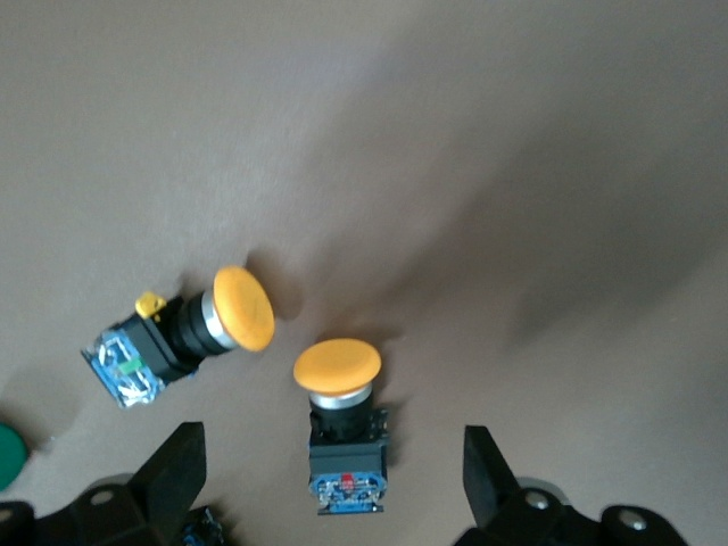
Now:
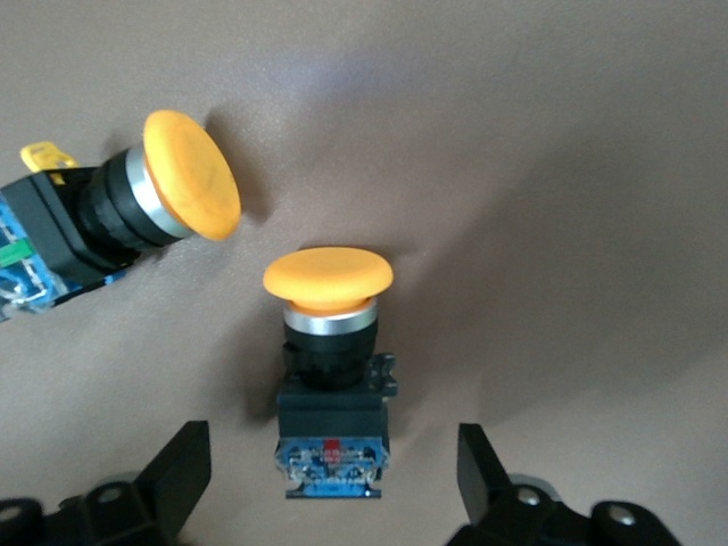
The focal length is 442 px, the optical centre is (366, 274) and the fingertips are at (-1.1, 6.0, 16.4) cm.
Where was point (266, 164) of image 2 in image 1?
[290, 284]
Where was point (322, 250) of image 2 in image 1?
[333, 344]
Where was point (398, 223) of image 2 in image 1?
[387, 316]
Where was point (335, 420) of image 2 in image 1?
[347, 462]
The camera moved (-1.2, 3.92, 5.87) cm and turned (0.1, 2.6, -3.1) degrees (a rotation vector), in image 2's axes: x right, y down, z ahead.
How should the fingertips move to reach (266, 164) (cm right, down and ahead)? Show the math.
In image 1: (290, 284)
Lens distortion: small
Corrected for the turn = (290, 284) rotated by (-0.1, -2.6, 3.1) degrees = (269, 280)
Shift in y = 280 - 164 = 116 px
Pixels from centre = 280 - 274 = 6 px
Depth = (focal length × move down - pixels from centre × move ahead) / shift = (442 × 3.92 - 6 × 5.87) / 116 = (1732.64 - 35.22) / 116 = 1697.42 / 116 = 14.6 cm
Right of the camera = (x - centre x) × depth / focal length = (266 - 366) × 14.6 / 442 = -3.3 cm
Down from the camera = (y - centre y) × depth / focal length = (164 - 274) × 14.6 / 442 = -3.6 cm
Offset = (right, down, depth) - fingertips = (-3.3, -3.6, 14.6) - (-1.1, 6.0, 16.4) = (-2.2, -9.6, -1.8) cm
Is that point where the fingertips would close? no
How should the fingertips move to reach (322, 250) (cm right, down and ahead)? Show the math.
In image 1: (333, 344)
Lens distortion: small
Corrected for the turn = (333, 344) rotated by (-0.1, -2.6, 3.1) degrees = (309, 343)
Shift in y = 343 - 250 = 93 px
Pixels from centre = 343 - 274 = 69 px
Depth = (focal length × move down - pixels from centre × move ahead) / shift = (442 × 3.92 - 69 × 5.87) / 93 = (1732.64 - 405.03) / 93 = 1327.61 / 93 = 14.3 cm
Right of the camera = (x - centre x) × depth / focal length = (322 - 366) × 14.3 / 442 = -1.4 cm
Down from the camera = (y - centre y) × depth / focal length = (250 - 274) × 14.3 / 442 = -0.8 cm
Offset = (right, down, depth) - fingertips = (-1.4, -0.8, 14.3) - (-1.1, 6.0, 16.4) = (-0.3, -6.8, -2.1) cm
Is that point where the fingertips would close? no
